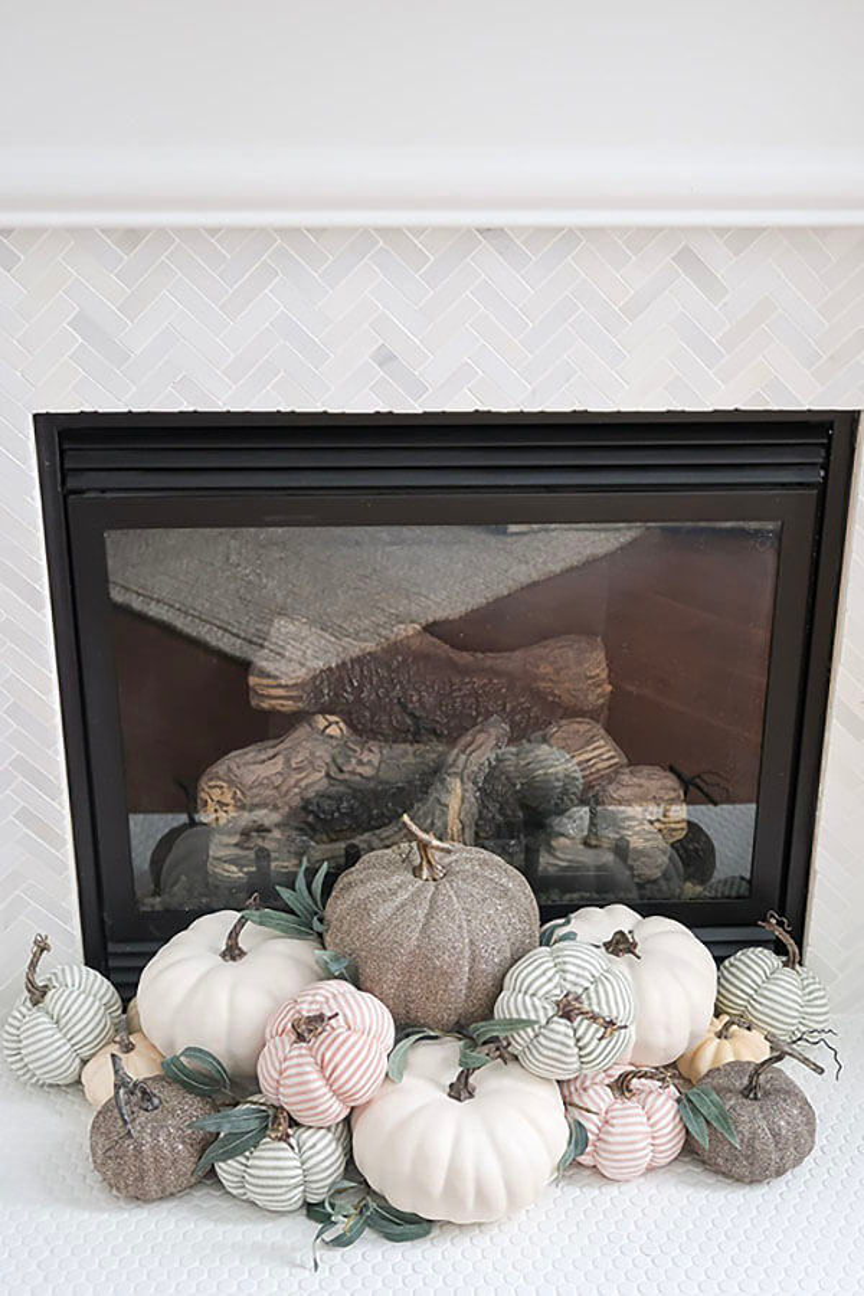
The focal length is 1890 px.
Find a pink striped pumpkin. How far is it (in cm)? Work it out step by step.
Pixel: (326, 1051)
Endpoints: (287, 1108), (366, 994)
Apparent span = √((366 − 287)² + (1108 − 994)²) = 139 px
True span ≈ 14.5 cm
Distance = focal length × true span / apparent span = 1890 × 14.5 / 139 = 197.2 cm
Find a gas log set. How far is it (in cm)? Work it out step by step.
Pixel: (444, 775)
Endpoints: (198, 784), (677, 779)
Apparent span = √((677 − 198)² + (784 − 779)²) = 479 px
True span ≈ 59.5 cm
Distance = focal length × true span / apparent span = 1890 × 59.5 / 479 = 234.8 cm
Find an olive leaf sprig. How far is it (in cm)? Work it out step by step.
Pixel: (360, 1217)
Endpoints: (307, 1214), (431, 1221)
Apparent span = √((431 − 307)² + (1221 − 1214)²) = 124 px
True span ≈ 13.0 cm
Distance = focal length × true span / apparent span = 1890 × 13.0 / 124 = 198.1 cm
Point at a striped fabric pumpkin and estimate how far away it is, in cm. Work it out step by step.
Pixel: (569, 1010)
Endpoints: (530, 952), (606, 1066)
Apparent span = √((606 − 530)² + (1066 − 952)²) = 137 px
True span ≈ 14.6 cm
Distance = focal length × true span / apparent span = 1890 × 14.6 / 137 = 201.4 cm
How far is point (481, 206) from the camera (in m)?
2.017
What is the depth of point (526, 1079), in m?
2.008
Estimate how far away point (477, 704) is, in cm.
231.7
